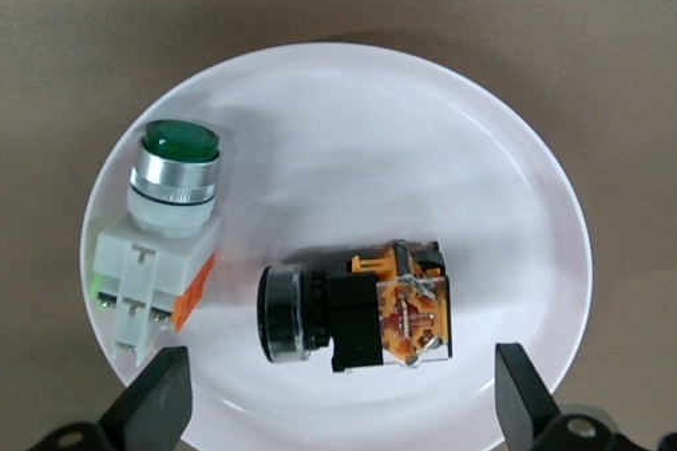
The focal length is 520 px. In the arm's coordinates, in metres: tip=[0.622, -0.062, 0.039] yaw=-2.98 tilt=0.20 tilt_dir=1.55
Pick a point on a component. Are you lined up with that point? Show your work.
Component: pixel (380, 303)
Going straight down, the gripper lands at: (347, 319)
Offset right in the picture: about 0.012 m
Offset up in the picture: about 0.004 m
Picture right, in the arm's axes = (cos(yaw), sin(yaw)) = (cos(-2.98), sin(-2.98)) = (-0.987, -0.161)
Picture up, in the arm's axes = (-sin(yaw), cos(yaw)) = (0.161, -0.987)
Move = offset right * picture right + offset up * picture up = 0.012 * (-0.987, -0.161) + 0.004 * (0.161, -0.987) = (-0.011, -0.006) m
Goal = tip + move = (0.622, -0.062) + (-0.011, -0.006) = (0.611, -0.068) m
Length of the move = sqrt((-0.011)^2 + (-0.006)^2) = 0.013 m
Lined up (within 0.02 m)? 0.013 < 0.02, so yes
